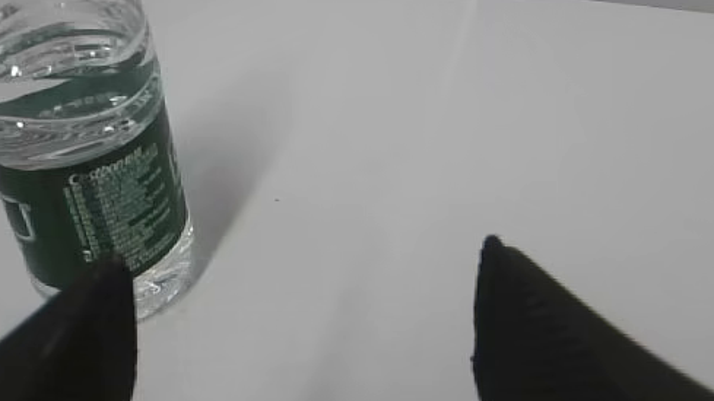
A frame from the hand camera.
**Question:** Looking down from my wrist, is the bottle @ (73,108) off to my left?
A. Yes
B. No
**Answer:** A. Yes

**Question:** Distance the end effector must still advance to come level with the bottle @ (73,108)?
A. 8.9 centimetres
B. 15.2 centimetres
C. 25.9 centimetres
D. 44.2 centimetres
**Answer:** A. 8.9 centimetres

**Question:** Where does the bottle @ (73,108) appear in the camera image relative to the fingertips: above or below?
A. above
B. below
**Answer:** A. above

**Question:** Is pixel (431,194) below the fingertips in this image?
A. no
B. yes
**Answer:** A. no

